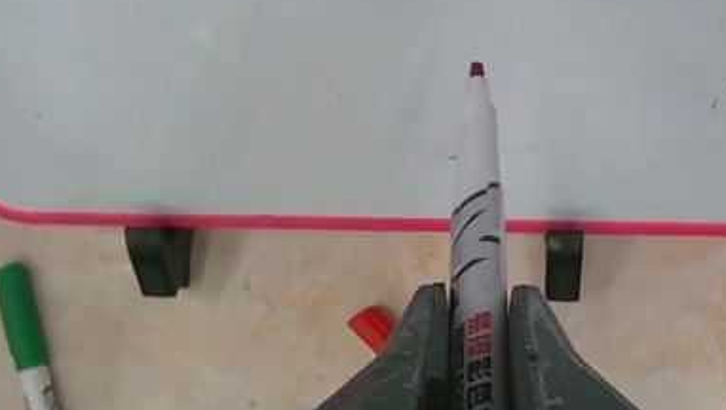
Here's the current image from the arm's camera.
Point 428,348 has a depth from the camera of 10.6cm.
The depth of point 73,336 exceeds that of point 267,73 by 8.1cm.
Looking at point 130,71 and point 557,371, what sits nearer the lens is point 557,371.
Point 476,29 lies at roughly 24.5cm from the camera.
The distance between the lens and point 563,141 is 26.7cm.
